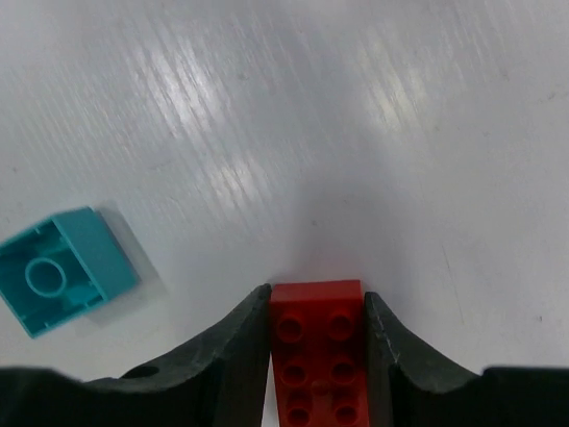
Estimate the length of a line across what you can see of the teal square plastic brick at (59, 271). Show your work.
Physical size ≈ 3.0 cm
Edge pixels: (34, 225), (82, 313)
Size in the image = sqrt((82 - 34)^2 + (313 - 225)^2) = 100 px
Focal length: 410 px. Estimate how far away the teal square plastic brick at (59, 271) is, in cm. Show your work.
Depth = focal length * physical size / size in the image = 410 * 3.0 / 100 = 12.3 cm
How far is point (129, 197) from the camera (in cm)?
13.8
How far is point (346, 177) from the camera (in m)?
0.13
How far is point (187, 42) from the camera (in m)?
0.13
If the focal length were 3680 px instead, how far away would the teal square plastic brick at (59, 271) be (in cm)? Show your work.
Depth = focal length * physical size / size in the image = 3680 * 3.0 / 100 = 110.4 cm
